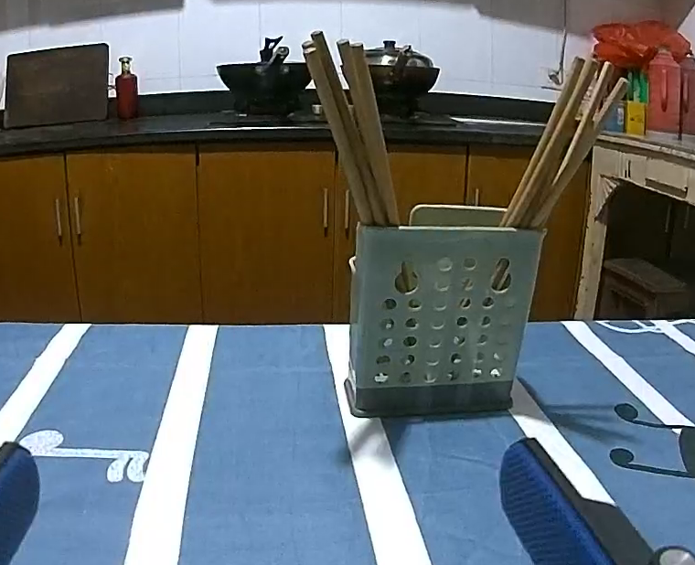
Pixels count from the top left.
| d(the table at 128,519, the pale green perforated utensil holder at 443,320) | 24.7 centimeters. |
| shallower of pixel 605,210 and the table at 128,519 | The table at 128,519. |
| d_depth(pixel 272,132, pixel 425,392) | 107.0 centimeters. |
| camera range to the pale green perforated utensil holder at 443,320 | 39.4 centimeters. |
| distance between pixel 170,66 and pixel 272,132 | 72.9 centimeters. |
